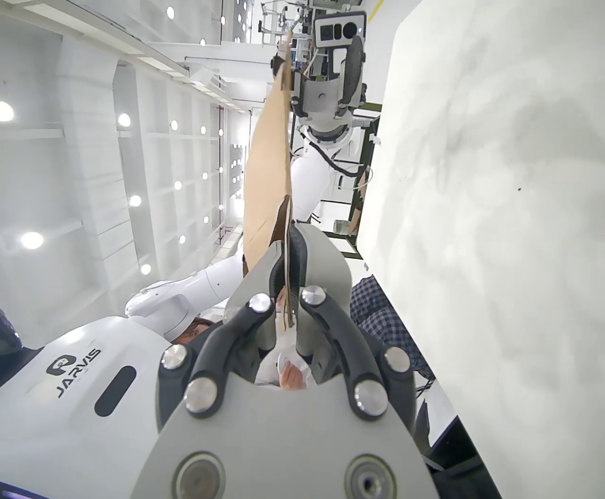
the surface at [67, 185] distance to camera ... 3.0m
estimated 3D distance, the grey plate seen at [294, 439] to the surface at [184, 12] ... 6.3m
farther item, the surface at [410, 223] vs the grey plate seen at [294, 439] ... the surface at [410, 223]
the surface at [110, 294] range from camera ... 3.7m
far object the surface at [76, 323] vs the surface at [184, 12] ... the surface at [184, 12]
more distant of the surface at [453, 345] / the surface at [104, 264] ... the surface at [104, 264]
